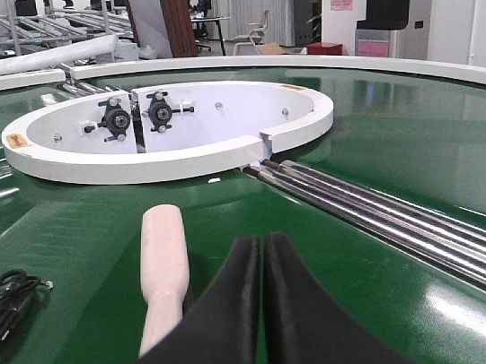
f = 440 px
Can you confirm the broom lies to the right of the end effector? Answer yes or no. no
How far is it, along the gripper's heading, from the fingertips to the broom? 20.1 cm
